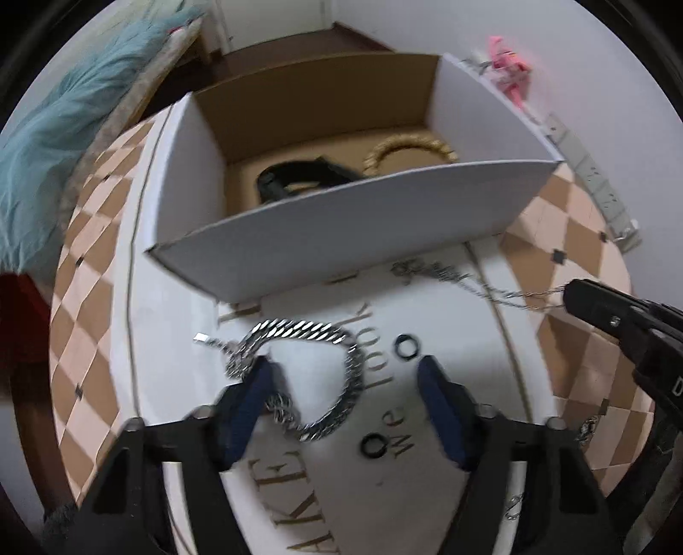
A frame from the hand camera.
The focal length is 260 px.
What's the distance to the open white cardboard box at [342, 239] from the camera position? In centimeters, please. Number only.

10.4

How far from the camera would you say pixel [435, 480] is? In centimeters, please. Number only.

10.1

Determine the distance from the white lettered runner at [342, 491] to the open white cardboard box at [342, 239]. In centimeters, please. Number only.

12.0

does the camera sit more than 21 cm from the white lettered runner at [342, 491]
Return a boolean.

false

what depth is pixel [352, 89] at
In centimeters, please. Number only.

14.1

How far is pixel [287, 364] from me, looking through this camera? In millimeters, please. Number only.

125

